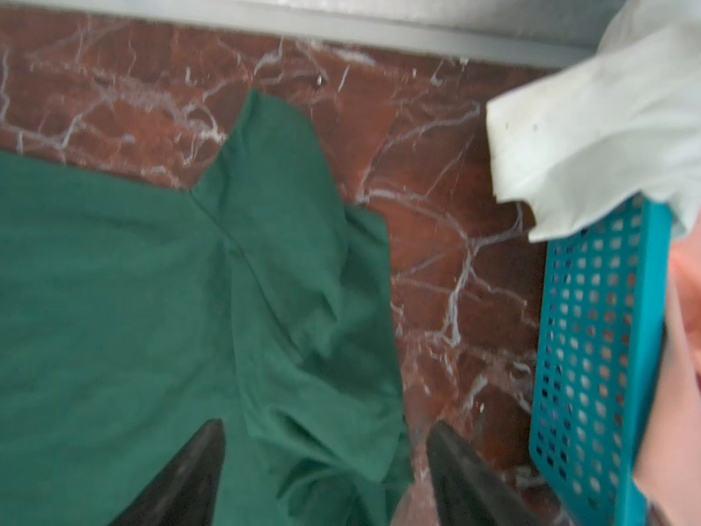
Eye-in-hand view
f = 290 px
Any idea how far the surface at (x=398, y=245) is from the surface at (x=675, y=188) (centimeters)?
Taking depth into account, the surface at (x=398, y=245) and the surface at (x=675, y=188) are 15.0 cm apart.
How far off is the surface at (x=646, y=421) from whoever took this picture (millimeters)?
From where the picture was taken, the surface at (x=646, y=421) is about 160 mm away.
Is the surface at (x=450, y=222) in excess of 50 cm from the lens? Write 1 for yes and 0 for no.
0
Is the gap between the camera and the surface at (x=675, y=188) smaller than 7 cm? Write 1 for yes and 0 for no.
0
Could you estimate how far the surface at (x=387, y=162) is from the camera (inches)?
The surface at (x=387, y=162) has a depth from the camera of 9.8 in.
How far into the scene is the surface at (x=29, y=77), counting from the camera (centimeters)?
Along the camera's viewing axis, the surface at (x=29, y=77) is 20.0 cm out.
